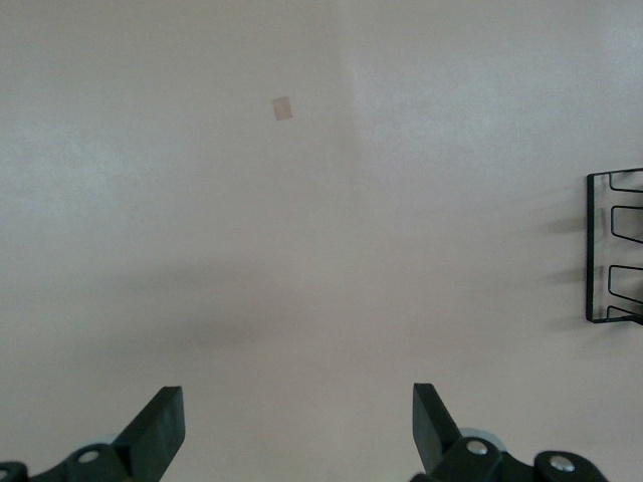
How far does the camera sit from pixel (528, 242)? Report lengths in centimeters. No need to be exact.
Maybe 57 centimeters.
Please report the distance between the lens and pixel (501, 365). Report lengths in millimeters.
Approximately 603 millimeters.
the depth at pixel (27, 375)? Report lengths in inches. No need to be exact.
It's 24 inches away.
